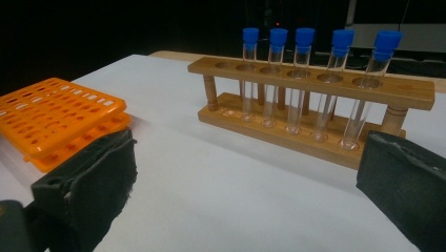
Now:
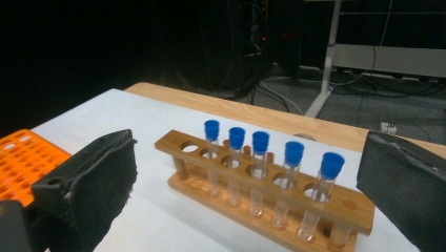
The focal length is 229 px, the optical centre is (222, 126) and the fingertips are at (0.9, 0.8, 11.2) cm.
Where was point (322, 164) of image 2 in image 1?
[375, 41]
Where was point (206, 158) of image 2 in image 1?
[243, 70]
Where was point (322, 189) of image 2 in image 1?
[371, 81]
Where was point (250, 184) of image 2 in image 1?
[294, 82]
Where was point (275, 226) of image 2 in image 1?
[314, 140]
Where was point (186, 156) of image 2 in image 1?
[222, 71]
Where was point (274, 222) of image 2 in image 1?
[313, 137]
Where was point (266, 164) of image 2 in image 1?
[307, 68]
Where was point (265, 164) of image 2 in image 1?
[306, 68]
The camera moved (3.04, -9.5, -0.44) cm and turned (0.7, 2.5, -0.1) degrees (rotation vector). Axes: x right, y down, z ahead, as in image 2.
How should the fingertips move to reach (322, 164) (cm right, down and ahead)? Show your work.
Same point in image 1: (375, 41)
Lens distortion: small
With the camera's turn undone = (375, 41) rotated by (-0.7, -2.5, 0.1) degrees = (360, 47)
Disparity in y = 47 - 164 = -117 px
Pixels from centre = 47 - 126 = -79 px
Depth = (focal length * move down - pixels from centre * move ahead) / disparity = (229 * (-9.5) - (-79) * (-0.44)) / (-117) = (-2175.5 - 34.76) / (-117) = -2210.26 / (-117) = 18.9 cm
Right of the camera = (x - centre x) * depth / focal length = (322 - 222) * 18.9 / 229 = 8.3 cm
Down from the camera = (y - centre y) * depth / focal length = (164 - 126) * 18.9 / 229 = 3.1 cm
From the fingertips = (right, down, depth) - fingertips = (8.3, 3.1, 18.9) - (0.9, 0.8, 11.2) = (7.4, 2.3, 7.7) cm
Between the fingers? no
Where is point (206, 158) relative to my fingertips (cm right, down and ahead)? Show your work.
Same point in image 1: (243, 70)
Lens distortion: small
With the camera's turn undone = (243, 70) rotated by (-0.7, -2.5, 0.1) degrees = (233, 73)
Disparity in y = 73 - 158 = -85 px
Pixels from centre = 73 - 126 = -53 px
Depth = (focal length * move down - pixels from centre * move ahead) / disparity = (229 * (-9.5) - (-53) * (-0.44)) / (-85) = (-2175.5 - 23.32) / (-85) = -2198.82 / (-85) = 25.9 cm
Right of the camera = (x - centre x) * depth / focal length = (206 - 222) * 25.9 / 229 = -1.8 cm
Down from the camera = (y - centre y) * depth / focal length = (158 - 126) * 25.9 / 229 = 3.6 cm
From the fingertips = (right, down, depth) - fingertips = (-1.8, 3.6, 25.9) - (0.9, 0.8, 11.2) = (-2.7, 2.8, 14.7) cm
Between the fingers? no
